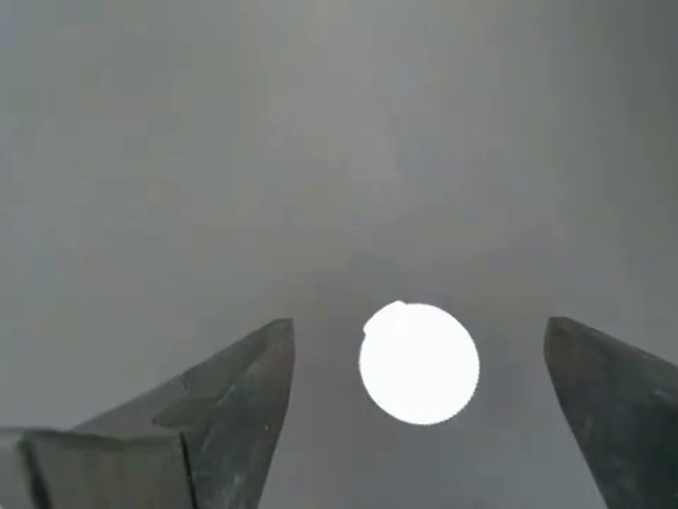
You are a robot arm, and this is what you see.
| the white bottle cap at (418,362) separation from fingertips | 0.7 cm |
